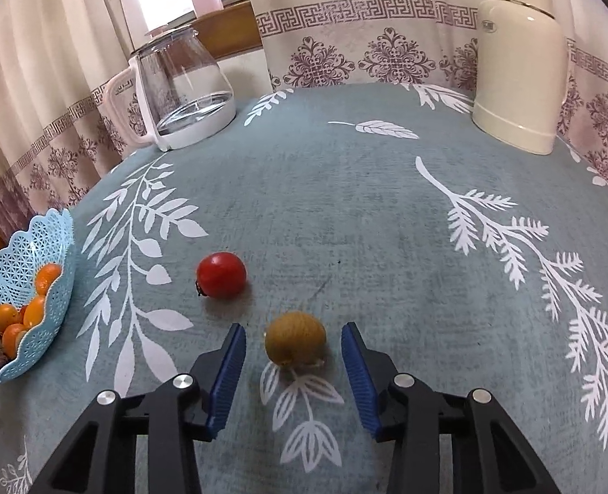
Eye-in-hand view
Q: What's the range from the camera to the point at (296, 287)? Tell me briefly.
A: Roughly 157 millimetres from the viewpoint.
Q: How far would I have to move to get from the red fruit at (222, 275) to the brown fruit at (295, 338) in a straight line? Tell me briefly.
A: Approximately 61 millimetres.
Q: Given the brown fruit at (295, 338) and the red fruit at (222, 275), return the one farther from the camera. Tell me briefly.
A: My answer is the red fruit.
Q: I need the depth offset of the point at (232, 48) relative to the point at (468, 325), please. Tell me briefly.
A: Depth difference is 339 millimetres.
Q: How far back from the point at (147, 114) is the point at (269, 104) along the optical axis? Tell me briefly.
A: It's 76 millimetres farther away.
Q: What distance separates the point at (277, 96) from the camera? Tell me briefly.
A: That's 422 millimetres.
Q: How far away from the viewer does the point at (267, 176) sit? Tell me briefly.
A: The camera is 242 millimetres from the point at (267, 176).
